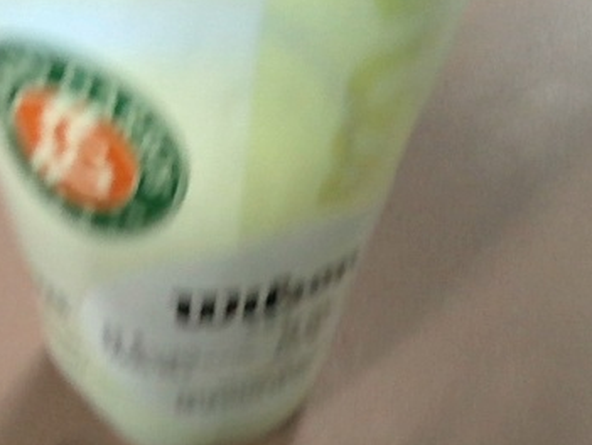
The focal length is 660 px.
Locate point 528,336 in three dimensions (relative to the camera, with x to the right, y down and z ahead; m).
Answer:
(0.071, 0.035, 0.210)

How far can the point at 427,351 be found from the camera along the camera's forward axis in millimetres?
201

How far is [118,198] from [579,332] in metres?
0.17

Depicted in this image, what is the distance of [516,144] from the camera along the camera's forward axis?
0.26 meters

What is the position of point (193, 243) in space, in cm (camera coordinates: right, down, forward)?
(-1.4, 0.3, 8.9)

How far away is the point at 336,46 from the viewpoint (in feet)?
0.24

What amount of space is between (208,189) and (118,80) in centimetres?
1.8

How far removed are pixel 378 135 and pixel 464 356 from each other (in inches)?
5.06

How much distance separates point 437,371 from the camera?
0.647 feet

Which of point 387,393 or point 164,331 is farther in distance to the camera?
point 387,393

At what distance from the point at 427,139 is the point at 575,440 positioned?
11.9 centimetres

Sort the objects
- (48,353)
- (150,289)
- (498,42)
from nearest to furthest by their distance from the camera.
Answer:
1. (150,289)
2. (48,353)
3. (498,42)

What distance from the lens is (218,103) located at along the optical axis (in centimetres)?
7.3

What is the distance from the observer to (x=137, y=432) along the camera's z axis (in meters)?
0.15

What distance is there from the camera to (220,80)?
0.233ft

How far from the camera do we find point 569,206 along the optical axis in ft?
0.81

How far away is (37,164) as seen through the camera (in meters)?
0.08

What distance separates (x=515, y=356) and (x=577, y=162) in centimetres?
9.4

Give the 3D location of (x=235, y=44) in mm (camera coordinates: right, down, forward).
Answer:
(-6, -18, 69)

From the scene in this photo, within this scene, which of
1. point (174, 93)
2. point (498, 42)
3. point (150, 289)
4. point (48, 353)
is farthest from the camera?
point (498, 42)

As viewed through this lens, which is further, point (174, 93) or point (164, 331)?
point (164, 331)

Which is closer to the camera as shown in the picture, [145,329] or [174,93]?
[174,93]

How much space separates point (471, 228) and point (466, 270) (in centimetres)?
1.9
